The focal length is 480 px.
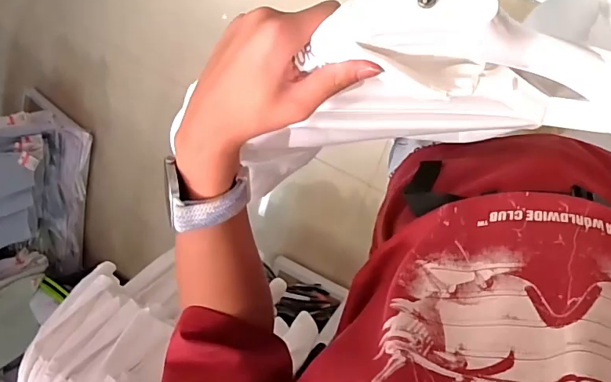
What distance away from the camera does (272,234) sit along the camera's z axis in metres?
1.676

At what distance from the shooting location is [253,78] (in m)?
0.280

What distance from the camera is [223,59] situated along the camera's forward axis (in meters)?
0.282

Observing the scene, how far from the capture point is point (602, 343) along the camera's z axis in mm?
218

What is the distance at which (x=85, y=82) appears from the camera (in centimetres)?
198.5

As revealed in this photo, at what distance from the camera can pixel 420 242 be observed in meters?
0.348

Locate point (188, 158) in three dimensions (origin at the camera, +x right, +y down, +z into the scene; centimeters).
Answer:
(-8.0, -2.0, 31.6)

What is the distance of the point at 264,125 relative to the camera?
29.9 cm

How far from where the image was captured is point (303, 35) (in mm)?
282

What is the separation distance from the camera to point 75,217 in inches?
84.31
